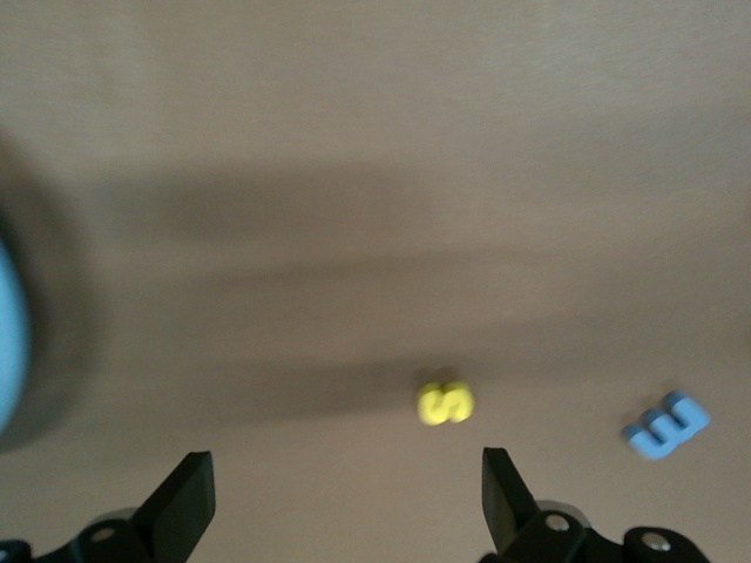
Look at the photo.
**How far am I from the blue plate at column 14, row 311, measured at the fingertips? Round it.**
6 inches.

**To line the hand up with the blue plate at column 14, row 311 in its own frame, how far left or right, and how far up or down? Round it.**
Left 6 inches, up 2 inches.

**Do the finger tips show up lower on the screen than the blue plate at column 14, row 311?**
Yes.

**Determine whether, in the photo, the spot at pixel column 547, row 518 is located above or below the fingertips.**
Below.

